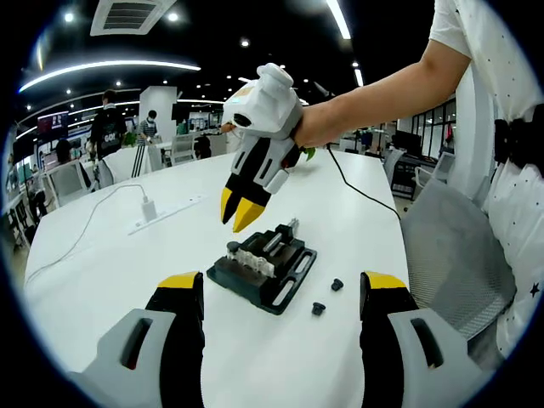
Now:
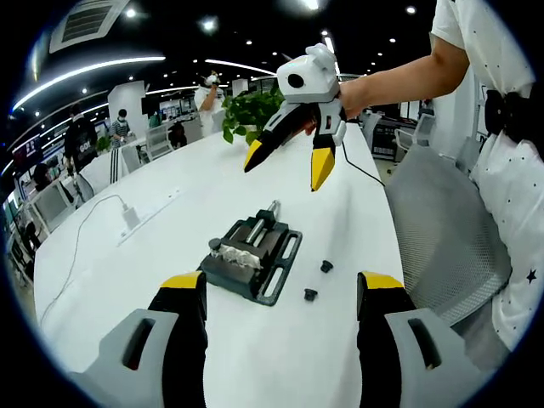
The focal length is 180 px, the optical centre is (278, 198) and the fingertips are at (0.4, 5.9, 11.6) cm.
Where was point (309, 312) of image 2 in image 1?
[316, 325]
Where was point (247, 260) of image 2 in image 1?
[262, 267]
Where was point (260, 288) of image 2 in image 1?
[269, 296]
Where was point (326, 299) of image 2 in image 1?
[334, 315]
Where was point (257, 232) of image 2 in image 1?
[274, 244]
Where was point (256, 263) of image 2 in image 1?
[269, 271]
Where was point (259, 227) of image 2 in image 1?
[277, 240]
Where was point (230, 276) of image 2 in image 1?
[242, 279]
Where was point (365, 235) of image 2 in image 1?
[377, 260]
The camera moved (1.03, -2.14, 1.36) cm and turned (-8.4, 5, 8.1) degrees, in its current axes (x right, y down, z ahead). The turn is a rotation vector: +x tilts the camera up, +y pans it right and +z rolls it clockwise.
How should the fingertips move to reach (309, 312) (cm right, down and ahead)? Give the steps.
In image 1: (316, 325)
Lens distortion: too large to triangulate
Depth ~ 19.9 cm
Right of the camera ~ 4.1 cm
Down from the camera ~ 15.0 cm
Offset = (right, down, depth) - fingertips = (4.1, 15.0, 19.9) - (0.4, 5.9, 11.6) = (3.7, 9.1, 8.3) cm
Between the fingers? no
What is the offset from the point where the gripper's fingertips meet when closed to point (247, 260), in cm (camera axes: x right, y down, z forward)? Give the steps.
In image 1: (262, 267)
Lens distortion: small
Without the rotation = (262, 267) rotated by (8.4, -5, -8.1) degrees = (255, 241)
Disparity in y = 241 - 260 = -19 px
Pixels from centre = 241 - 198 = 43 px
Depth = (focal length * move down - pixels from centre * move ahead) / disparity = (180 * (-2.14) - 43 * 1.36) / (-19) = (-385.2 - 58.48) / (-19) = -443.68 / (-19) = 23.4 cm
Right of the camera ~ -4.2 cm
Down from the camera ~ 8.5 cm
Offset = (right, down, depth) - fingertips = (-4.2, 8.5, 23.4) - (0.4, 5.9, 11.6) = (-4.6, 2.6, 11.8) cm
Between the fingers? no
